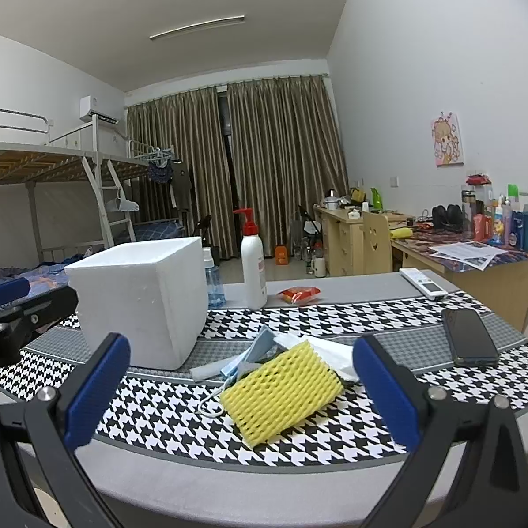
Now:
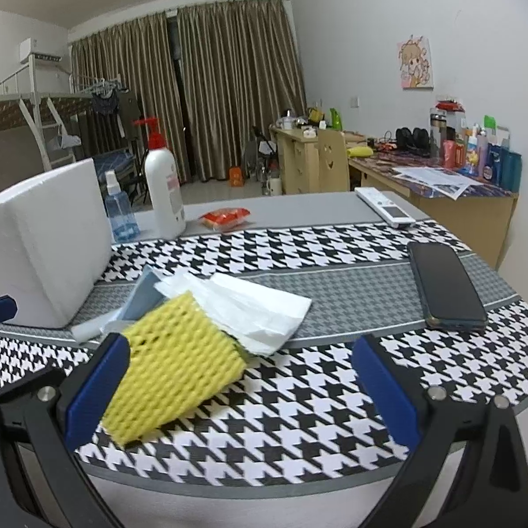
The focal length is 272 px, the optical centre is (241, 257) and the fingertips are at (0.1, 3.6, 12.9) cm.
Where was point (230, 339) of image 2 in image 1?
[332, 371]
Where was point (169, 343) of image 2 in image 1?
[296, 372]
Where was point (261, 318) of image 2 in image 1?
[345, 362]
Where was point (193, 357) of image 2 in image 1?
[311, 381]
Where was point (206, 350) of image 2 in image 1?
[320, 377]
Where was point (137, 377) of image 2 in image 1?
[275, 394]
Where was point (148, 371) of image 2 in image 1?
[282, 390]
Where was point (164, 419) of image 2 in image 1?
[288, 424]
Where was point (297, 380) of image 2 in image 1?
[370, 400]
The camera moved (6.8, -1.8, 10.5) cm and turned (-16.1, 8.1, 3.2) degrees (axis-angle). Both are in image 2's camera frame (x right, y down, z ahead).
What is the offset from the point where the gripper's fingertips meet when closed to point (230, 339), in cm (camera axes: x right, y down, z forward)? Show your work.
In image 1: (332, 371)
Lens distortion: too large to triangulate
Depth ≈ 17.5 cm
Right of the camera = (x − centre x) × depth ÷ focal length = (230 − 241) × 17.5 ÷ 272 = -0.7 cm
Down from the camera = (y − centre y) × depth ÷ focal length = (339 − 257) × 17.5 ÷ 272 = 5.3 cm
Offset = (right, down, depth) − fingertips = (-0.7, 5.3, 17.5) − (0.1, 3.6, 12.9) = (-0.8, 1.7, 4.6) cm
Between the fingers? no
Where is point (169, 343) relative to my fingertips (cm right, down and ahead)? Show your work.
In image 1: (296, 372)
Lens distortion: too large to triangulate
Depth ≈ 16.3 cm
Right of the camera ≈ -4.6 cm
Down from the camera ≈ 5.5 cm
Offset = (right, down, depth) − fingertips = (-4.6, 5.5, 16.3) − (0.1, 3.6, 12.9) = (-4.7, 1.9, 3.4) cm
Between the fingers? no
